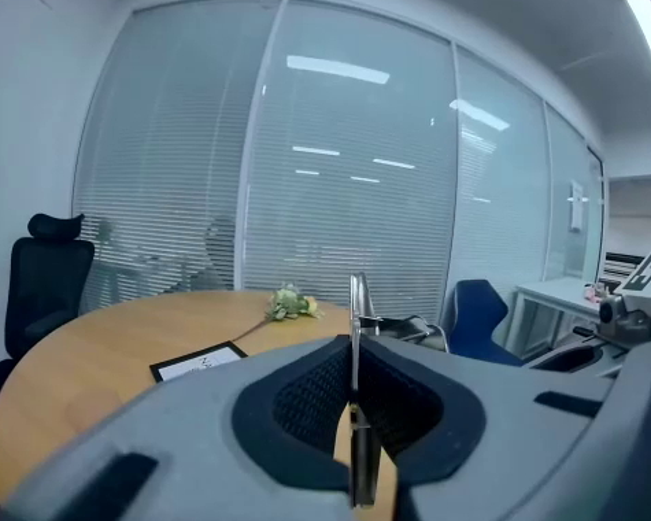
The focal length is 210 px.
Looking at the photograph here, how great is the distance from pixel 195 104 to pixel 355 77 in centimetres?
81.3

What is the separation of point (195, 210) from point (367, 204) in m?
0.808

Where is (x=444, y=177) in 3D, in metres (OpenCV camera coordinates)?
(0.640, -0.436, 0.946)

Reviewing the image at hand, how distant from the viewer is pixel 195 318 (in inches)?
23.43

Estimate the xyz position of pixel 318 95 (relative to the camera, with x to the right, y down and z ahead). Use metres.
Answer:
(-0.046, -0.779, 0.798)

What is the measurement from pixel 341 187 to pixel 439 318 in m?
0.921

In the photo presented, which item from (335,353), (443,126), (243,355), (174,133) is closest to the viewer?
(335,353)

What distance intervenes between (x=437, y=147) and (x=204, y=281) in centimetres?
137.2

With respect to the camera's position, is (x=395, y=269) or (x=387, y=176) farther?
(x=395, y=269)

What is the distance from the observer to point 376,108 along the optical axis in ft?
2.749

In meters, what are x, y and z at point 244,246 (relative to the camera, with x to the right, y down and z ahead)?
(-0.363, -0.059, 0.901)

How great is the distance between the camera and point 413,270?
3.350ft

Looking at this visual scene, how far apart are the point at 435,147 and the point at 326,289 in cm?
93.8

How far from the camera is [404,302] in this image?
104.9 centimetres

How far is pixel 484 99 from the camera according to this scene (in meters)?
0.875

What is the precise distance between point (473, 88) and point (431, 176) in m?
0.765

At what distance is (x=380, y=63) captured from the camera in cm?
78.4

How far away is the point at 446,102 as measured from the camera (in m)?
0.861

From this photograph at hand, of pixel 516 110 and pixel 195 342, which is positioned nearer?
pixel 195 342

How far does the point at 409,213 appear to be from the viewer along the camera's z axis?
960 mm

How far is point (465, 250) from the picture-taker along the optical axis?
103.4cm

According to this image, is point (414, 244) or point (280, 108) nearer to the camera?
point (280, 108)

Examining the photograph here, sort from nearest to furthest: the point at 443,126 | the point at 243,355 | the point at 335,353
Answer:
the point at 335,353 → the point at 243,355 → the point at 443,126
